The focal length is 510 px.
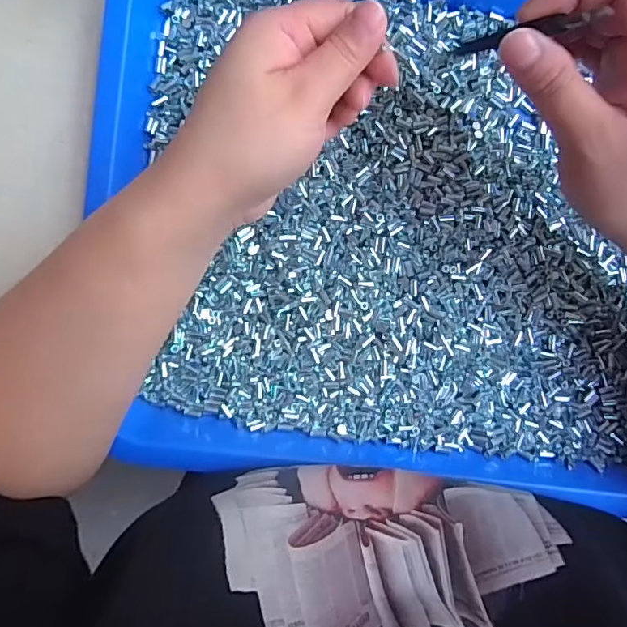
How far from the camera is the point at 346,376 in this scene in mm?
306

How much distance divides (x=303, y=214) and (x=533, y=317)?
14.7 centimetres

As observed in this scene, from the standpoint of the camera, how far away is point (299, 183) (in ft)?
0.950

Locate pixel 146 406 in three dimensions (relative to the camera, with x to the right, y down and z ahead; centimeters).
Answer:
(-9.8, 5.3, 33.1)

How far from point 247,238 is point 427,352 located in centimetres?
12.4

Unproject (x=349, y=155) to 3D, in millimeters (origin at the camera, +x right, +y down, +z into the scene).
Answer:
(23, -95, 291)

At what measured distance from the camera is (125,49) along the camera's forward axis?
10.87 inches

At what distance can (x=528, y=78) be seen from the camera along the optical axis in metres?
0.169

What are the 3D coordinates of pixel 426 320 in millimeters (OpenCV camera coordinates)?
(66, 3, 287)

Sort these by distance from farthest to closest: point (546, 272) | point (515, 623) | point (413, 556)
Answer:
point (546, 272)
point (413, 556)
point (515, 623)

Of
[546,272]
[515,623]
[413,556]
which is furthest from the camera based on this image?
[546,272]

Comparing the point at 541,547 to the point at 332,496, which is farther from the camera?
the point at 332,496

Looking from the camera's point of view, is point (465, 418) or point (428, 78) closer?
point (428, 78)

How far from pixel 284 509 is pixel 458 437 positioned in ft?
0.377

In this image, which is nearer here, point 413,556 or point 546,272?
point 413,556

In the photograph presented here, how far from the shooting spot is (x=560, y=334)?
0.951 ft

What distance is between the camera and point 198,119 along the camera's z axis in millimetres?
199

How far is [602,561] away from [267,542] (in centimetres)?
15.0

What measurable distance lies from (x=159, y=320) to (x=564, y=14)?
21.9cm

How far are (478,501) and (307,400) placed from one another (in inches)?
4.46

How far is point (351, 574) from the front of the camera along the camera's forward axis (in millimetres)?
239

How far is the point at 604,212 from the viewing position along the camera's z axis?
17.9cm

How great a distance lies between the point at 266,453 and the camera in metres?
0.329
